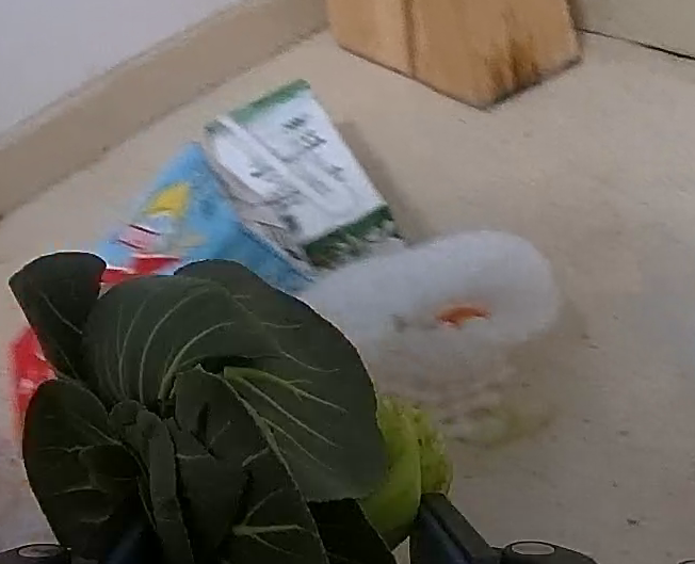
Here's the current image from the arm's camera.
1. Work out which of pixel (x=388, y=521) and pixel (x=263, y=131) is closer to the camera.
pixel (x=388, y=521)
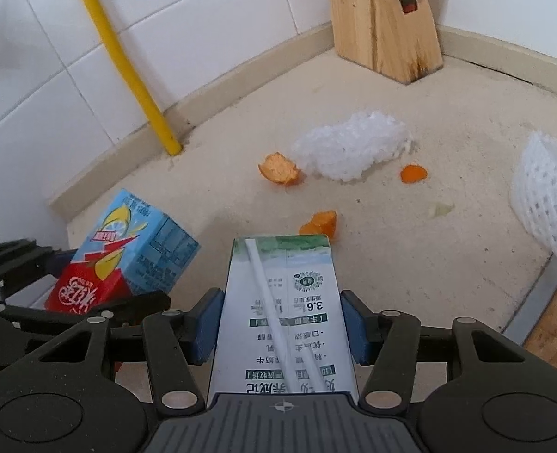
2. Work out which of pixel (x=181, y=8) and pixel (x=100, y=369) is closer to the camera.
pixel (x=100, y=369)
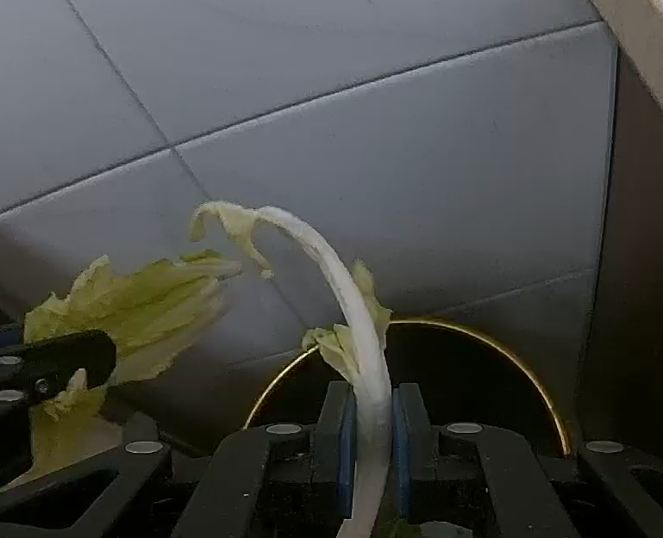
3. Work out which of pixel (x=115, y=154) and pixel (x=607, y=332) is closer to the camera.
pixel (x=115, y=154)
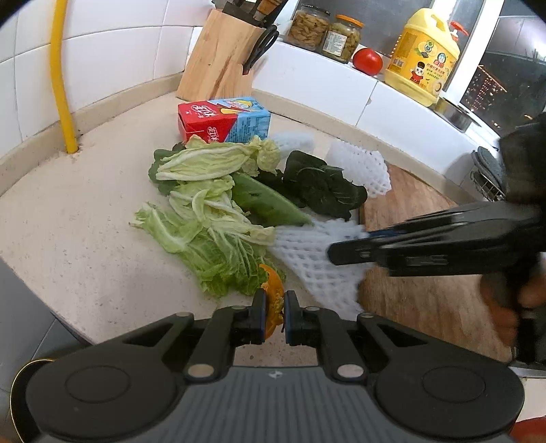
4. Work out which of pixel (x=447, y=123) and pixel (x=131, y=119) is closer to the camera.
pixel (x=131, y=119)
